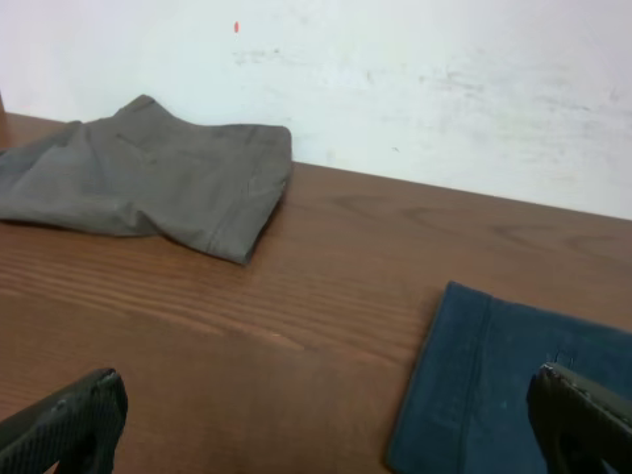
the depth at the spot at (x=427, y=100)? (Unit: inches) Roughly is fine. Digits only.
22
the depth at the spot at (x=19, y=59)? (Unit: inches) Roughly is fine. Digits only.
24
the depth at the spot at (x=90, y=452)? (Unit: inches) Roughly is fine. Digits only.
3
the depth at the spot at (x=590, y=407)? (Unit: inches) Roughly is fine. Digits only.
3
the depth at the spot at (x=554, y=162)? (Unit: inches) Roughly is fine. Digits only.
22
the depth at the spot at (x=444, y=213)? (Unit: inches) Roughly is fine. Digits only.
21
